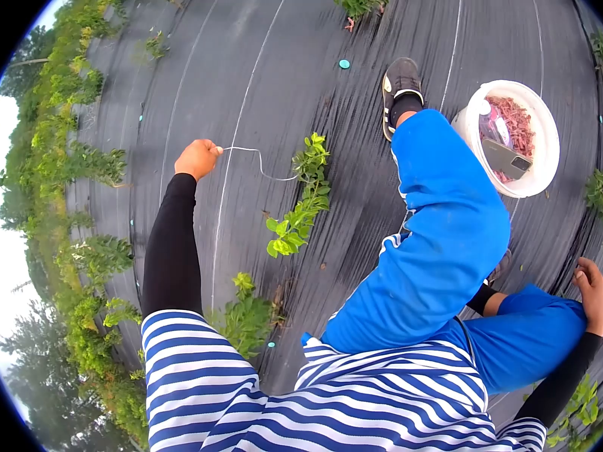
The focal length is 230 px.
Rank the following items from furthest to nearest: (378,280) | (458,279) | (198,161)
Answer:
(198,161) > (378,280) > (458,279)

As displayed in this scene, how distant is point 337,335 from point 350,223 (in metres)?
0.364

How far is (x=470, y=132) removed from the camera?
1.065 ft

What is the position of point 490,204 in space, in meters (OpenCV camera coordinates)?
(0.193, -0.023, 0.178)

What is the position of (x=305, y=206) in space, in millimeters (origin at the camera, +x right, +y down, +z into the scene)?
(9, -42, 502)

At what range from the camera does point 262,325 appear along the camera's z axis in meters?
0.723

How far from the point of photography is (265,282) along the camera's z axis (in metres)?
0.821

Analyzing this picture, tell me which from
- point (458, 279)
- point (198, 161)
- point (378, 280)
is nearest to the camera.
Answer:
point (458, 279)

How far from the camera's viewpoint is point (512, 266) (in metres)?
0.485

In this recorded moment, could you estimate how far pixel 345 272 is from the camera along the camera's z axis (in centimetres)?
71.0

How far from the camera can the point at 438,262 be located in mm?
210

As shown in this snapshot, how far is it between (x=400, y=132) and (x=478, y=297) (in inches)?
18.47

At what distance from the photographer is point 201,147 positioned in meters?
0.392

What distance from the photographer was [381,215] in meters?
0.637

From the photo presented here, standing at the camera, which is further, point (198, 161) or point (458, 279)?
point (198, 161)

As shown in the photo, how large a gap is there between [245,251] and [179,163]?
0.477 meters

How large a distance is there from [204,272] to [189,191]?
0.751m

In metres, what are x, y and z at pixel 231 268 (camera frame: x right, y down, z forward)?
(-0.279, 0.166, 0.876)

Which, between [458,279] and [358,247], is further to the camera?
[358,247]

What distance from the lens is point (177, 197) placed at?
0.322 meters

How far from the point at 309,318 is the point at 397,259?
62.5 centimetres

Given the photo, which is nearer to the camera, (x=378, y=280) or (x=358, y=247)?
(x=378, y=280)

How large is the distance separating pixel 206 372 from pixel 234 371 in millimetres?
33
